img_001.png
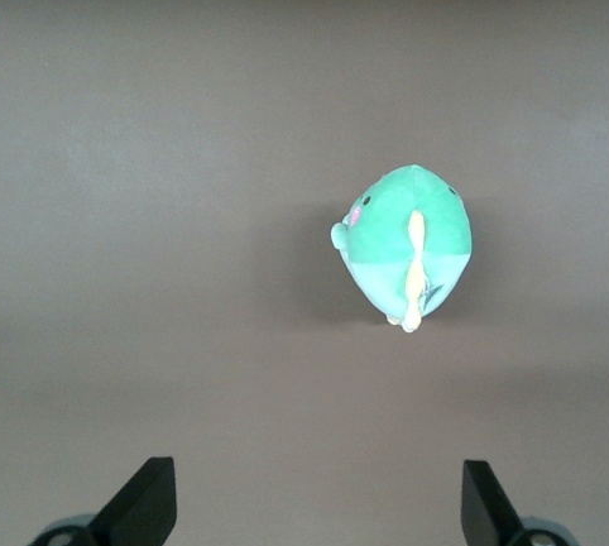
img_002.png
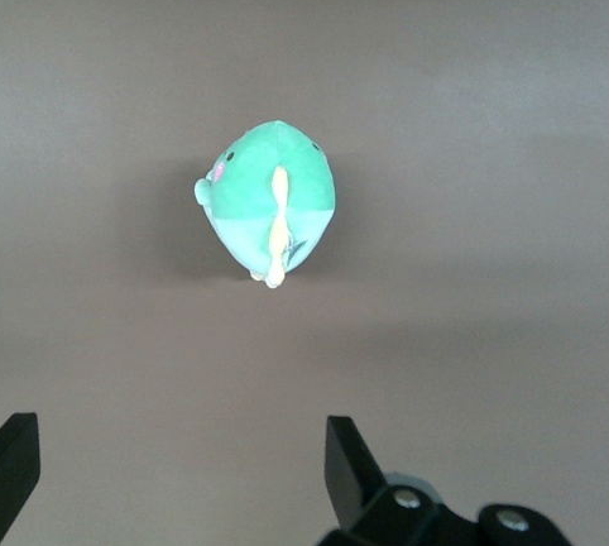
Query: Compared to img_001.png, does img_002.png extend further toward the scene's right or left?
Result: right
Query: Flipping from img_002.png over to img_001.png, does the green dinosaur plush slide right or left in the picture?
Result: right
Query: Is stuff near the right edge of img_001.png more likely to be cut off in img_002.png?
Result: no
